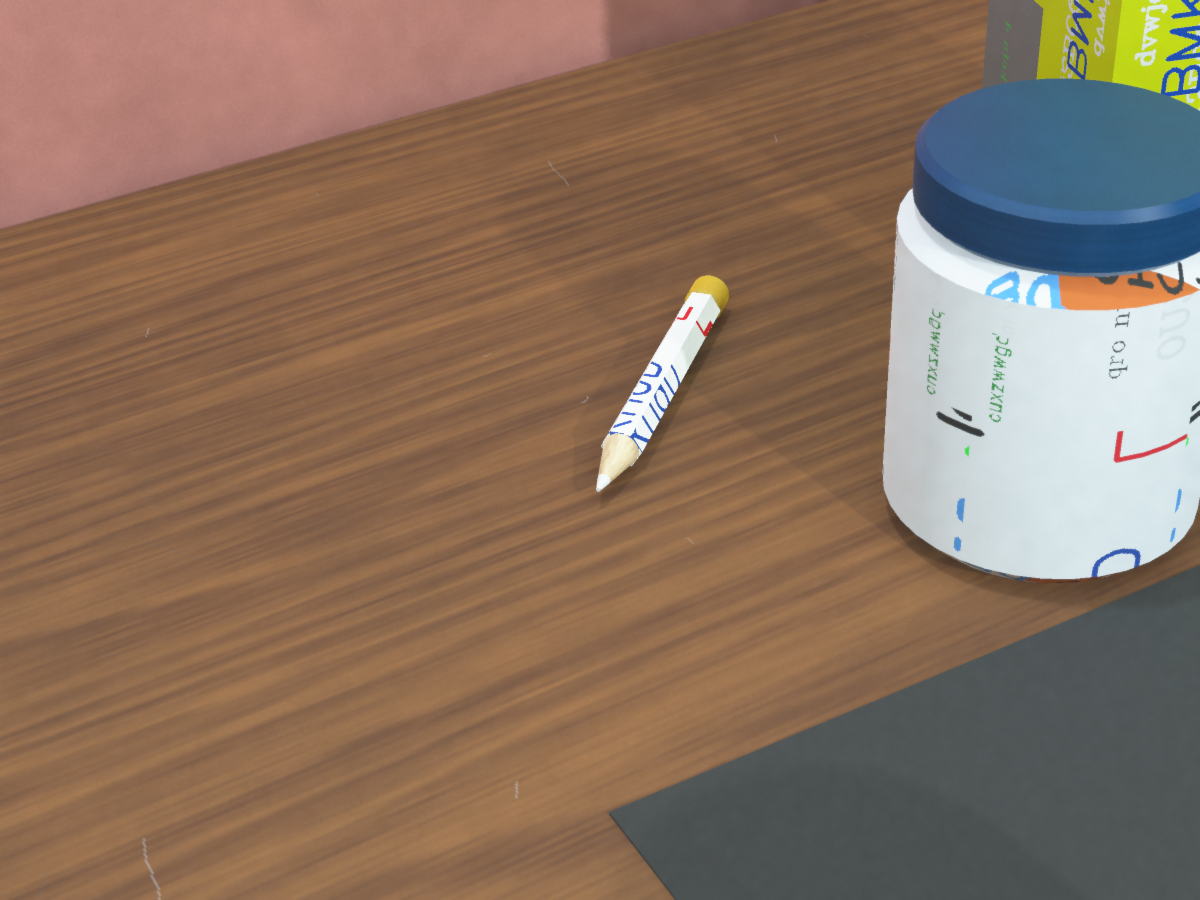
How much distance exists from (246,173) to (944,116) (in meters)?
0.278

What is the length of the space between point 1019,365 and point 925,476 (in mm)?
42

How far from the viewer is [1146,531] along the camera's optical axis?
1.426ft

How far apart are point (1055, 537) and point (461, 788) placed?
141 mm

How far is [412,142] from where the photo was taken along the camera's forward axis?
0.645 m

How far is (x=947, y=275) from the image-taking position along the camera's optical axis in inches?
16.15

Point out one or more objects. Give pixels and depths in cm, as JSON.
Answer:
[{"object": "pencil", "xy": [661, 378], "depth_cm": 50.3}]

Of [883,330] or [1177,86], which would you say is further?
[883,330]

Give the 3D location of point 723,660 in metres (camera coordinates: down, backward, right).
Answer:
(0.046, -0.428, 0.027)

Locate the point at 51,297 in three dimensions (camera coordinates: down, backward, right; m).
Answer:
(-0.044, -0.569, -0.159)

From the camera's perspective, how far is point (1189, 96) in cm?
47.9

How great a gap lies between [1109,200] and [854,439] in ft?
0.388

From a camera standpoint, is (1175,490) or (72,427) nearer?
(1175,490)

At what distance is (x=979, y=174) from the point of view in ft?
1.329

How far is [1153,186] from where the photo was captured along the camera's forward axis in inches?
15.67

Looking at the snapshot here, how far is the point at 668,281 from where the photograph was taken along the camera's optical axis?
56.4 cm

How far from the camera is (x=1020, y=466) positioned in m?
0.422

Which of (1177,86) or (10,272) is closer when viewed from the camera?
(1177,86)
